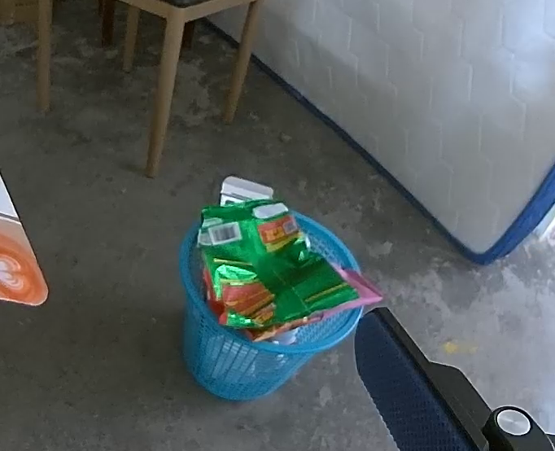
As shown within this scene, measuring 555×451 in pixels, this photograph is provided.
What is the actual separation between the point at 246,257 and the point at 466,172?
69.9cm

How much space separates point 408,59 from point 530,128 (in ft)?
1.165

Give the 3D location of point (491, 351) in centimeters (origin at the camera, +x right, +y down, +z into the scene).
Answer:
(46.8, 26.8, 98.2)

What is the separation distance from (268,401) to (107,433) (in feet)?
0.834

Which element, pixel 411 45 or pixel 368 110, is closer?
pixel 411 45

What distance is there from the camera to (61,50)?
132.7 centimetres

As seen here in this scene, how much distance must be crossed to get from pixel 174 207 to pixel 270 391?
1.440ft

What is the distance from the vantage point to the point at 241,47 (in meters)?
1.133

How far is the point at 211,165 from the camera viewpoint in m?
1.132

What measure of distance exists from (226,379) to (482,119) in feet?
2.610

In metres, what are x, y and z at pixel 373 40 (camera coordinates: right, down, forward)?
(0.264, -0.464, 1.220)

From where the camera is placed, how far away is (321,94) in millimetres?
1403

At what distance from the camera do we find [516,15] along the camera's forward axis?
92.9 centimetres

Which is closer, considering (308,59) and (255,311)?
(255,311)

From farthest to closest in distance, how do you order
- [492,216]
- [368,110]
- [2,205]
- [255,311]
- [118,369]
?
[368,110], [492,216], [118,369], [255,311], [2,205]

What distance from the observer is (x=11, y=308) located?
28.71 inches

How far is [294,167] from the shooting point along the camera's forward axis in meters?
1.219

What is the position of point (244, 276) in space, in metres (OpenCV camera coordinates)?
(-0.040, 0.063, 0.626)

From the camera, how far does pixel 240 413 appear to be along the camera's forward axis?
739 millimetres

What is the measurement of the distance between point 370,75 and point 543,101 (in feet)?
1.564

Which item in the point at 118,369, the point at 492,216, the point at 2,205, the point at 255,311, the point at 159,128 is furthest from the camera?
the point at 492,216

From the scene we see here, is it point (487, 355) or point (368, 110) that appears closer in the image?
point (487, 355)

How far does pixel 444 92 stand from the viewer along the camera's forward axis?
1115 millimetres
